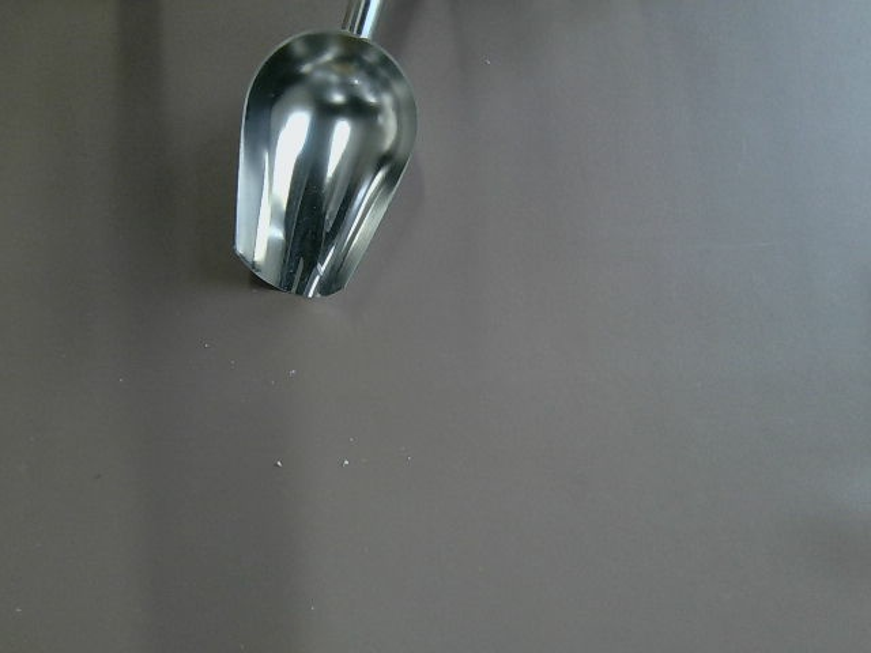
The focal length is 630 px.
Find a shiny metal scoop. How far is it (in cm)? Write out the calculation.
Position in the image: (331, 112)
Opposite edges: (316, 295), (336, 32)
Apparent size = sqrt((336 - 316)^2 + (295 - 32)^2) = 264 px
Physical size ≈ 14.6 cm
Depth = focal length * physical size / apparent size = 630 * 14.6 / 264 = 34.8 cm
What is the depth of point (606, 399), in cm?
38.6
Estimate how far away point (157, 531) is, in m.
0.370
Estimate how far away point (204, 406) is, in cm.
37.5
